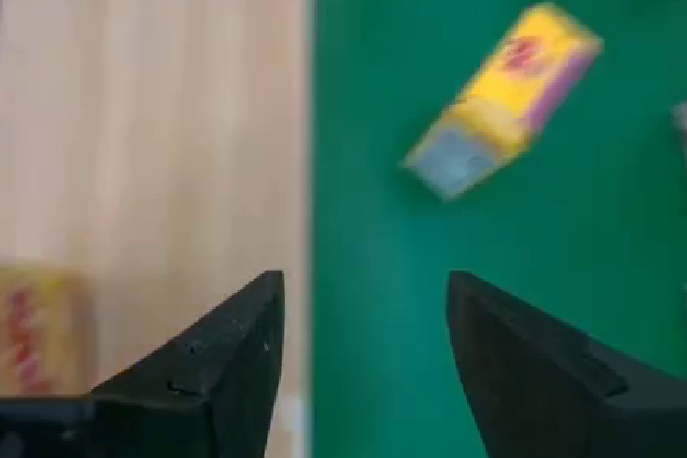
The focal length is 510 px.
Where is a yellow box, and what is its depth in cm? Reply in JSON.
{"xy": [482, 134], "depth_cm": 25.9}
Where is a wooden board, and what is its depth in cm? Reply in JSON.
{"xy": [140, 162], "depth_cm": 30.7}
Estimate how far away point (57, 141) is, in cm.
30.4
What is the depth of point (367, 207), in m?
0.360
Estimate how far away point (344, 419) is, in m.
0.336
